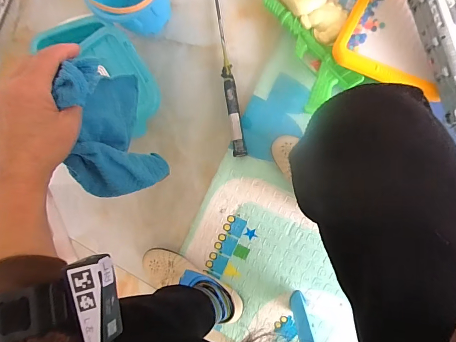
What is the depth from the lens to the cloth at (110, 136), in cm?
39.4
